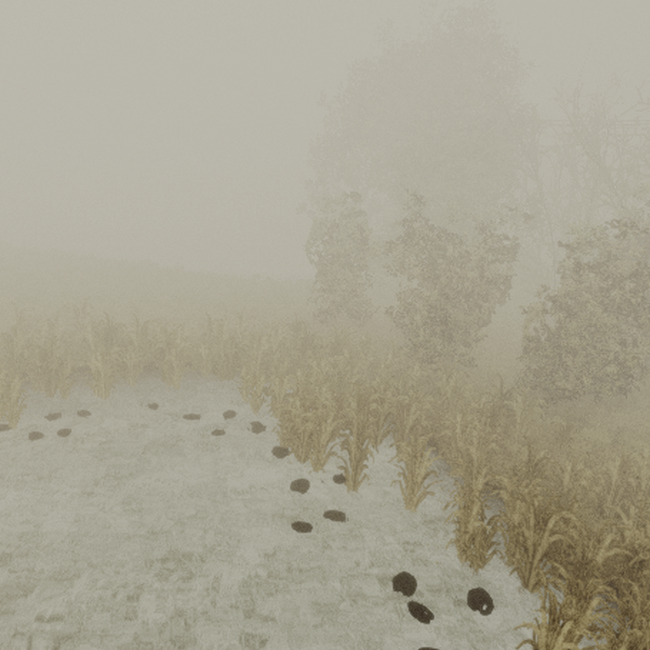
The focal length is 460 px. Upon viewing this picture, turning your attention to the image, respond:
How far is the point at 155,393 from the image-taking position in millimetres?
13443

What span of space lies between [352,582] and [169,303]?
1544cm

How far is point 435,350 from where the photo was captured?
15.1m

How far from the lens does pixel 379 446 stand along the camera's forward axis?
477 inches

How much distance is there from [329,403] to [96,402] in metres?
6.82

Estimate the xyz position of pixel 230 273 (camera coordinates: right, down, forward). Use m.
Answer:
(-6.86, -3.75, 32.18)

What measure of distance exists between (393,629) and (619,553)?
3878 millimetres

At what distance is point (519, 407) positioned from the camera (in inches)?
480

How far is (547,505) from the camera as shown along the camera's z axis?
7.72 metres

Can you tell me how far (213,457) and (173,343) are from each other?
4.07m

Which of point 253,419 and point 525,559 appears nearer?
point 525,559

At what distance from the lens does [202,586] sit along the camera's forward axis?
7.69 meters

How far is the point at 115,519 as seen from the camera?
8.73 metres

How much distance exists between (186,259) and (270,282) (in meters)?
12.8

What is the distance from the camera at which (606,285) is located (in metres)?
13.7

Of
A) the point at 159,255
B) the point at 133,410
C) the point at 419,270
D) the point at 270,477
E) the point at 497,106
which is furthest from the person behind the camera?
the point at 159,255

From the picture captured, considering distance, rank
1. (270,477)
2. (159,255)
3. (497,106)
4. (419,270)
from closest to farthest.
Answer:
(270,477) < (419,270) < (497,106) < (159,255)

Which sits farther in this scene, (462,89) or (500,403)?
(462,89)

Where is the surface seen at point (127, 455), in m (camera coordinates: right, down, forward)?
(-4.68, 3.04, 10.59)

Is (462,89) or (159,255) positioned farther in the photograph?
(159,255)

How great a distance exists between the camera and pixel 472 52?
26.6 m
